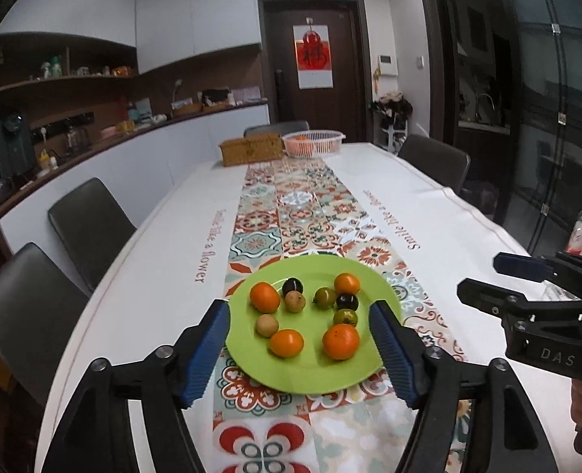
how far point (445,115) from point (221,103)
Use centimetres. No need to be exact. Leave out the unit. 180
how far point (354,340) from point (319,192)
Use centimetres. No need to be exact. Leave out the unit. 46
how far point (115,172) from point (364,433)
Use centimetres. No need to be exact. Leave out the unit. 146
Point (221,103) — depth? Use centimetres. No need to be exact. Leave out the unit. 176
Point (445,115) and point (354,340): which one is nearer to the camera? point (354,340)
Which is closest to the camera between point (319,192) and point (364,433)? point (364,433)
